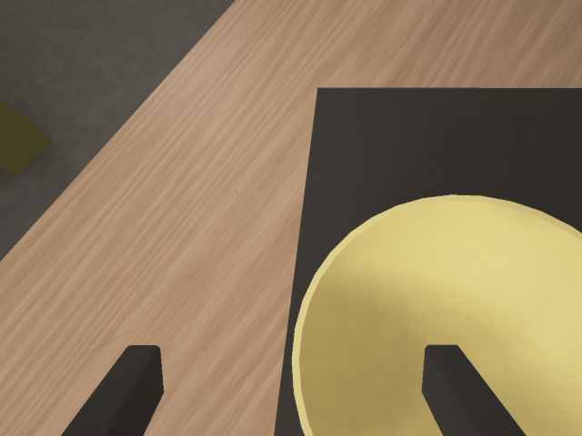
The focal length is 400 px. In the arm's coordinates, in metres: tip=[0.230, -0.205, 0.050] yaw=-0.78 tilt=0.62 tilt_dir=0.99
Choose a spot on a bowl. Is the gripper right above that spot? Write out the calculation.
Bowl: pixel (443, 294)
Going straight down, the gripper lands at: (314, 371)
Offset right in the picture: about 0.065 m
Offset up in the picture: about 0.036 m
Picture right, in the arm's axes = (cos(yaw), sin(yaw)) = (cos(-0.78), sin(-0.78)) = (0.711, -0.703)
Picture up, in the arm's axes = (-sin(yaw), cos(yaw)) = (0.703, 0.711)
Move = offset right * picture right + offset up * picture up = 0.065 * (0.711, -0.703) + 0.036 * (0.703, 0.711) = (0.072, -0.020) m
Target = tip + move = (0.230, -0.205) + (0.072, -0.020) = (0.302, -0.225) m
Distance to move = sqrt(0.072^2 + (-0.020)^2) = 0.075 m
Lined up (within 0.02 m)? 0.075 >= 0.02, so no
